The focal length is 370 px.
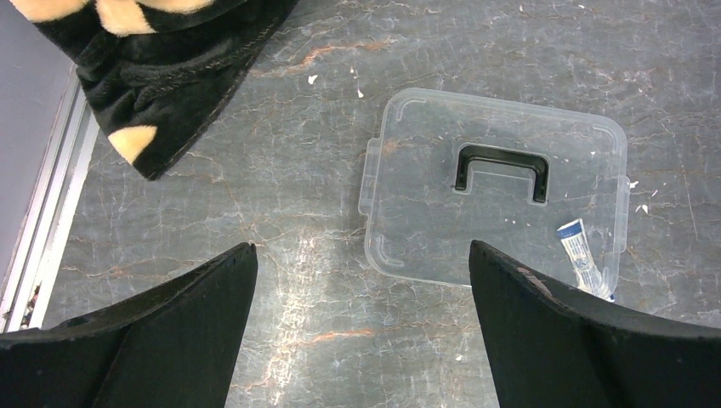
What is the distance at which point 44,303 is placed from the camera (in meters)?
0.327

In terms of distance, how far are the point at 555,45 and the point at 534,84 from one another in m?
0.045

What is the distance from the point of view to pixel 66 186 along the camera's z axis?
0.336m

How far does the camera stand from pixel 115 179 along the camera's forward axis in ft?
1.105

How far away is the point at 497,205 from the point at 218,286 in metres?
0.282

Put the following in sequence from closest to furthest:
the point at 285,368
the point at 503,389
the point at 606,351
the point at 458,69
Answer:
the point at 606,351, the point at 503,389, the point at 285,368, the point at 458,69

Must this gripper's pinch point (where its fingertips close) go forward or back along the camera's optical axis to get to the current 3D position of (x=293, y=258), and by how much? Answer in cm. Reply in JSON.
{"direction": "forward", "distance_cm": 18.3}

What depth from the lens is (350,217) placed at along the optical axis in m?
0.336

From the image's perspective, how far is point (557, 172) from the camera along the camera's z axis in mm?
341

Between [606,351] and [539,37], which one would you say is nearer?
[606,351]

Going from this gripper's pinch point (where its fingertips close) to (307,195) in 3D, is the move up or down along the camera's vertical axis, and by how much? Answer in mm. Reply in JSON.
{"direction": "up", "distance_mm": 28}

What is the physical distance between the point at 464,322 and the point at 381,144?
177 mm

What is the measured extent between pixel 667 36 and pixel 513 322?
404 millimetres

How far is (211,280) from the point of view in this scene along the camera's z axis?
4.12 inches

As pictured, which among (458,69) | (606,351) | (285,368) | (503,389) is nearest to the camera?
(606,351)

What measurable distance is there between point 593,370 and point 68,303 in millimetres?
408

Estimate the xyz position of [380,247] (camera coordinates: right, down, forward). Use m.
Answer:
(0.013, 0.038, 0.334)

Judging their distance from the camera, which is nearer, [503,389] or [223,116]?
[503,389]

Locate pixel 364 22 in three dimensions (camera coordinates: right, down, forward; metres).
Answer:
(-0.002, -0.175, 0.351)

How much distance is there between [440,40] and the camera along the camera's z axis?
0.350 metres

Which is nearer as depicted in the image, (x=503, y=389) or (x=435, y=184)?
(x=503, y=389)

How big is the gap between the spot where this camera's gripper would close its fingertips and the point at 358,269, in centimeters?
18.7

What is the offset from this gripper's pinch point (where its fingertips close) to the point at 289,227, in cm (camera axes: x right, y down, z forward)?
(-6.8, 0.2, 18.5)

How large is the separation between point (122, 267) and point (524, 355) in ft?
1.153

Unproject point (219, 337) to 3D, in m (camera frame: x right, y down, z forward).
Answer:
(-0.044, 0.040, 0.111)

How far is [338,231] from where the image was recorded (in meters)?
0.335

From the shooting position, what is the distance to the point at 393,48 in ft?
1.147
